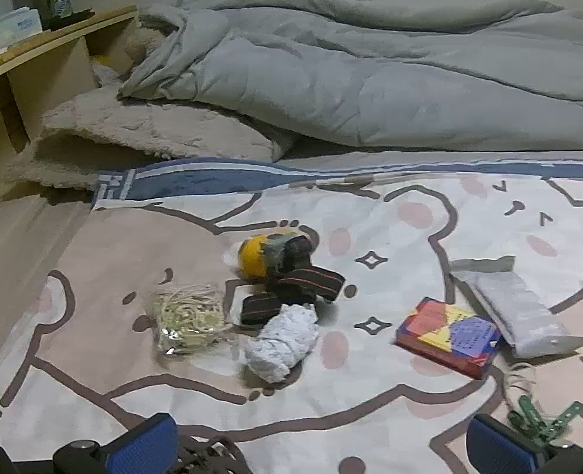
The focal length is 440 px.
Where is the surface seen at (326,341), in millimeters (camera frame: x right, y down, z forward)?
(34, 101, 419)

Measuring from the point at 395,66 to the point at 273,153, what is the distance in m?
0.30

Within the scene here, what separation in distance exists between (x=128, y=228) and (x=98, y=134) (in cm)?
19.8

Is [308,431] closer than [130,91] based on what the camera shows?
Yes

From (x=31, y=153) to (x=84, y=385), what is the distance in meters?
0.56

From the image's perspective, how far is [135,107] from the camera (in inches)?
27.41

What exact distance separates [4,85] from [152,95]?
60.4 centimetres

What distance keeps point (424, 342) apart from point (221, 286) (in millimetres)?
245

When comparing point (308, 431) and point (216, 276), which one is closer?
point (308, 431)

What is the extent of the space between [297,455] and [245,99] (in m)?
0.59

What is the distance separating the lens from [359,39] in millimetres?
857

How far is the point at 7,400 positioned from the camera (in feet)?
1.14

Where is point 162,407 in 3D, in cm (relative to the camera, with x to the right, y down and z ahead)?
(-11.8, 14.8, 36.0)

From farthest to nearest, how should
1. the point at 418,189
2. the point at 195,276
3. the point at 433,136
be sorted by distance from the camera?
the point at 433,136 > the point at 418,189 > the point at 195,276

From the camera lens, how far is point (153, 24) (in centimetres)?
72.6

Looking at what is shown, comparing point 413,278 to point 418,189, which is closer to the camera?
point 413,278

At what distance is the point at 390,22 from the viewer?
943 millimetres

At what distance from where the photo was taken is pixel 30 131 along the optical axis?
1021mm

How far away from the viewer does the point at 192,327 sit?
1.382 feet

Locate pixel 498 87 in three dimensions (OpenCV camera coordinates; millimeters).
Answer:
(391, -307, 753)

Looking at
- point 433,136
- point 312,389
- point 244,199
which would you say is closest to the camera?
point 312,389

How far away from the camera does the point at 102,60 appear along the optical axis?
3.818 ft

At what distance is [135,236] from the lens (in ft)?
1.93
